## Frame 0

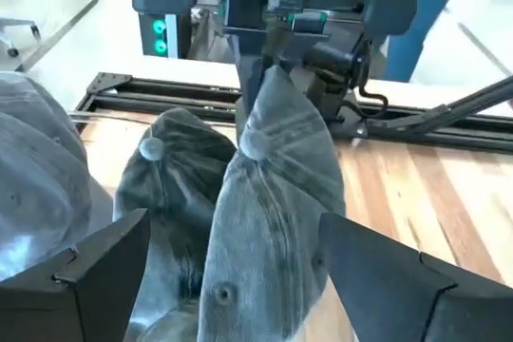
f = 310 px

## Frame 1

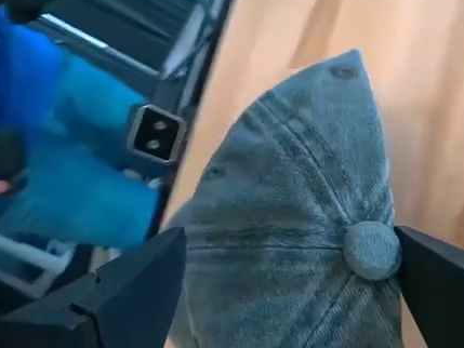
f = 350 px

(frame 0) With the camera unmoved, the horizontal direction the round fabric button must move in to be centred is right.
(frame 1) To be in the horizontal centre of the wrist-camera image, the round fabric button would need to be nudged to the left.
